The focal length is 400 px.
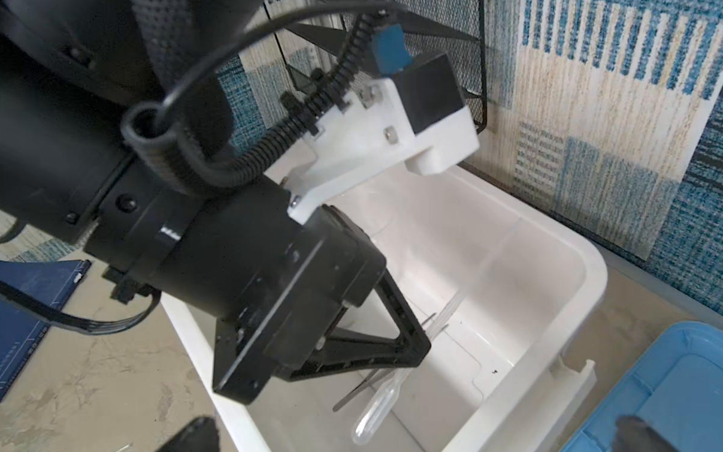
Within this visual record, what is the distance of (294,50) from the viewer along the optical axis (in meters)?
0.777

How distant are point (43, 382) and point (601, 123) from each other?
2.212 ft

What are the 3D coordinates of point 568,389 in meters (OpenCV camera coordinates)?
(0.113, 0.082, 0.207)

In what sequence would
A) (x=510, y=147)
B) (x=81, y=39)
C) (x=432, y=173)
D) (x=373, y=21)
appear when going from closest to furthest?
(x=81, y=39) < (x=373, y=21) < (x=432, y=173) < (x=510, y=147)

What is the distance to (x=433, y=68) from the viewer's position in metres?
0.167

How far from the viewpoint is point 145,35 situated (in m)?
0.104

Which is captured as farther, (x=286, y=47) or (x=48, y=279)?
(x=286, y=47)

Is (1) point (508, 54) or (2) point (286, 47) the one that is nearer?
(1) point (508, 54)

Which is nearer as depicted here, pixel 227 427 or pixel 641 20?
pixel 227 427

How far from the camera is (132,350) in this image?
510 millimetres

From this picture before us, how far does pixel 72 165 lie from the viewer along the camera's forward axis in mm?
128

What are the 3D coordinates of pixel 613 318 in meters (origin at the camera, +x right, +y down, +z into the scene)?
(0.268, 0.091, 0.398)

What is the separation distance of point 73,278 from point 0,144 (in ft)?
1.843

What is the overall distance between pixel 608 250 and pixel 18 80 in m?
0.546

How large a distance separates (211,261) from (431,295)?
0.344m

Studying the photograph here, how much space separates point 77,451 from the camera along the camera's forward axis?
1.445 ft

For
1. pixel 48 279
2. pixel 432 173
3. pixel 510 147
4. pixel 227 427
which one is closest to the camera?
pixel 432 173

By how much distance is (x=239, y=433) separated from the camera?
0.761ft

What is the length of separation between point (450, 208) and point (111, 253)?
0.879 ft

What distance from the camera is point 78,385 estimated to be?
495 mm

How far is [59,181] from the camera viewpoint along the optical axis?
0.421 feet

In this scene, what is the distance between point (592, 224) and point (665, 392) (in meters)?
0.208

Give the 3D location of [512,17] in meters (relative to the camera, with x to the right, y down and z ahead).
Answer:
(0.176, -0.226, 0.443)
